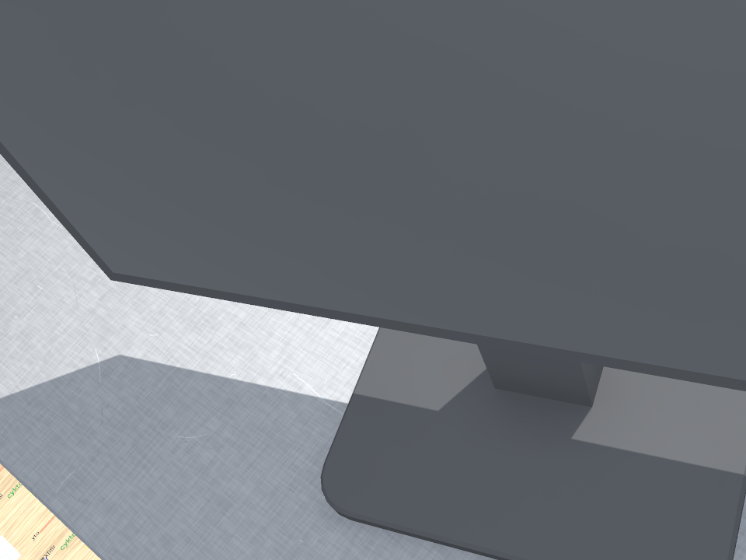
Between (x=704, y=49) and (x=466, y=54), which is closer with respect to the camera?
(x=704, y=49)

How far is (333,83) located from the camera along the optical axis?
1.212ft

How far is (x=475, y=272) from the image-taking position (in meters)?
0.446

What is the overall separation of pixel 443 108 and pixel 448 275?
0.376 ft

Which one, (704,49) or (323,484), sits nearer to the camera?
(704,49)

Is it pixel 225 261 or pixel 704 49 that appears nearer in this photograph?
pixel 704 49

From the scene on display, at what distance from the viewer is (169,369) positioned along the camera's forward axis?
25.70 inches

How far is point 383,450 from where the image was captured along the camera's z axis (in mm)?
563

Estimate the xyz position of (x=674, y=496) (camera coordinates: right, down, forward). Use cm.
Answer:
(14.9, 10.7, 50.1)

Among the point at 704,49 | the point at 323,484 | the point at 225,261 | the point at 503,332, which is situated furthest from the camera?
the point at 323,484

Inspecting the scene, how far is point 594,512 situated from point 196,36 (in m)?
0.302

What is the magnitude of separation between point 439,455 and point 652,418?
0.114 m

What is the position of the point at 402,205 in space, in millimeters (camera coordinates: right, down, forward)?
(12, -31, 422)

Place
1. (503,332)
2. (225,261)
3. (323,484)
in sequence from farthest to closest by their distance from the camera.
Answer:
(323,484), (225,261), (503,332)

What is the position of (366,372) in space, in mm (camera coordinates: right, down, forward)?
(-4, 54, 595)

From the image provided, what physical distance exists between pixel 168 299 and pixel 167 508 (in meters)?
0.153

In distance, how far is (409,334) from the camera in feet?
1.973

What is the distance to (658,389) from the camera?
536 mm

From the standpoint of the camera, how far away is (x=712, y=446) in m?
0.510

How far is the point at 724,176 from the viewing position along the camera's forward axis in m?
0.337

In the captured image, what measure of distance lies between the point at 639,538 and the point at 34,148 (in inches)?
13.84

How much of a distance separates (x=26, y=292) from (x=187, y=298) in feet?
0.441

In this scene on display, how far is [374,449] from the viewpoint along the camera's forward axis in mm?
565
